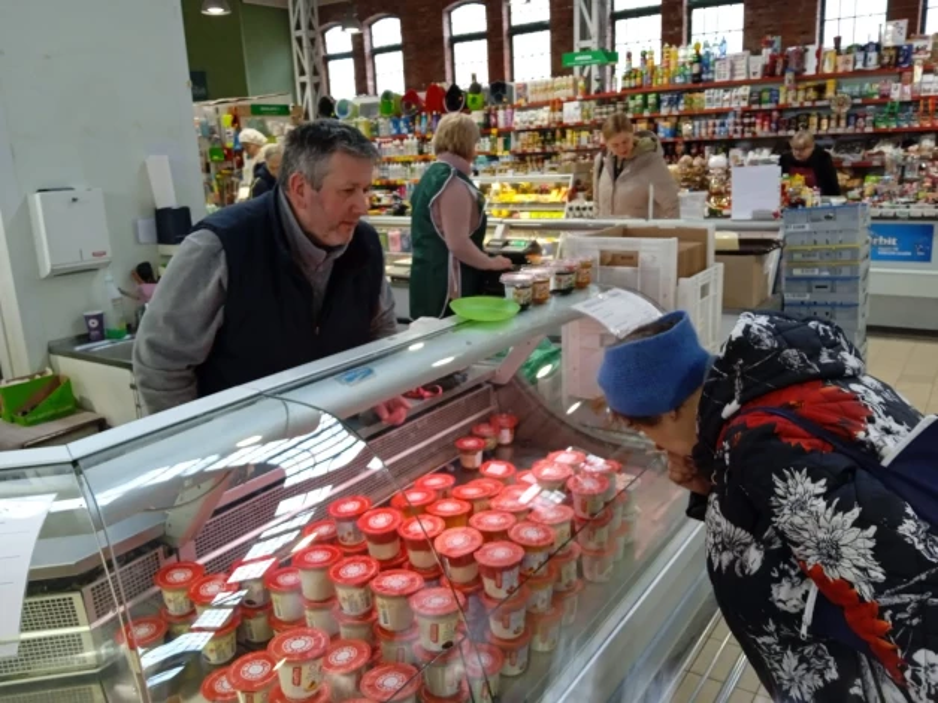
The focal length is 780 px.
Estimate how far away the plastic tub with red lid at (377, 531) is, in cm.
170.1
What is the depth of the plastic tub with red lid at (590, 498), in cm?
210.2
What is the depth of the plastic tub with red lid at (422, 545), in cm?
170.3
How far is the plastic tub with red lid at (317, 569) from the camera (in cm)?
157.5
